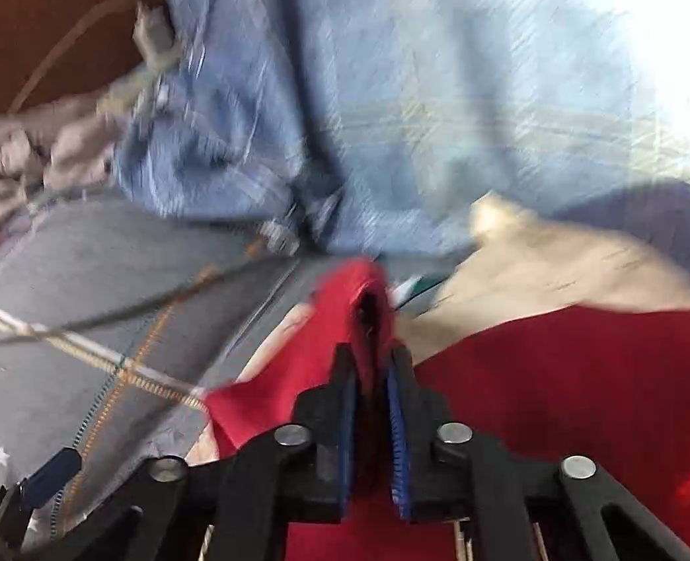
[request] Estimate how far from the lens the spot at (333,20) is.
[reply] approx. 26.2cm
[request] Tell me the distance from the camera to the spot at (225,54).
[reply] approx. 34.1cm
[request] Estimate, in the real 3D scene, the distance from the spot at (194,86) to the spot at (333,20).
[reply] approx. 16.6cm
[request] the depth at the spot at (303,104)?
[reply] approx. 31.6cm
[request] Say whether the spot at (626,288) sits closer to the lens than the spot at (194,86) does. Answer yes or no.
[reply] yes
[request] how far away is the spot at (608,246) from the camera in this shot
[reply] approx. 21.0cm
